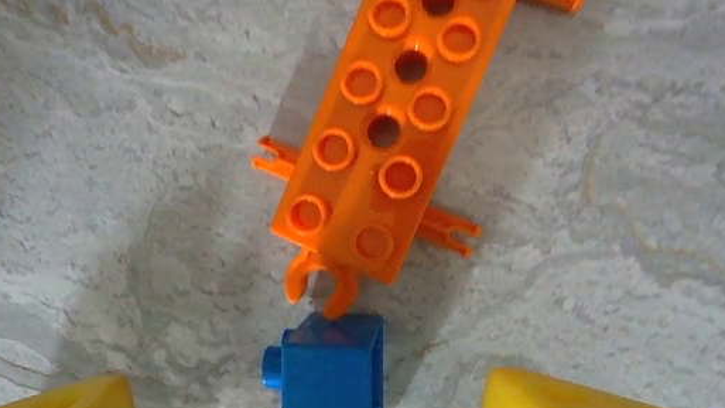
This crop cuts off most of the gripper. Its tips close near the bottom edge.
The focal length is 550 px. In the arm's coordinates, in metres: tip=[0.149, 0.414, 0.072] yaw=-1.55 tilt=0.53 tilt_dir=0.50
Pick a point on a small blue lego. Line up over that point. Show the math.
Small blue lego: at (327, 407)
Spot straight below the gripper: (337, 364)
Offset right in the picture ≈ -0.002 m
Offset up in the picture ≈ -0.010 m
Picture right, in the arm's axes = (cos(yaw), sin(yaw)) = (cos(-1.55), sin(-1.55)) = (0.021, -1.000)
Picture up, in the arm's axes = (-sin(yaw), cos(yaw)) = (1.000, 0.021)
Move = offset right × picture right + offset up × picture up = -0.002 × (0.021, -1.000) + (-0.010) × (1.000, 0.021) = (-0.010, 0.002) m
Target = tip + move = (0.149, 0.414) + (-0.010, 0.002) = (0.139, 0.416) m
Length of the move = √((-0.010)² + 0.002²) = 0.010 m
Lined up already (within 0.02 m)? 0.010 < 0.02, so yes
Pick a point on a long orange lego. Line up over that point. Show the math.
Long orange lego: at (423, 65)
Spot straight below the gripper: (337, 364)
Offset right in the picture ≈ 0.018 m
Offset up in the picture ≈ 0.065 m
Picture right, in the arm's axes = (cos(yaw), sin(yaw)) = (cos(-1.55), sin(-1.55)) = (0.021, -1.000)
Picture up, in the arm's axes = (-sin(yaw), cos(yaw)) = (1.000, 0.021)
Move = offset right × picture right + offset up × picture up = 0.018 × (0.021, -1.000) + 0.065 × (1.000, 0.021) = (0.065, -0.017) m
Target = tip + move = (0.149, 0.414) + (0.065, -0.017) = (0.214, 0.397) m
Length of the move = √(0.065² + (-0.017)²) = 0.067 m
Lined up already (within 0.02 m)? 0.067 ≥ 0.02, so no
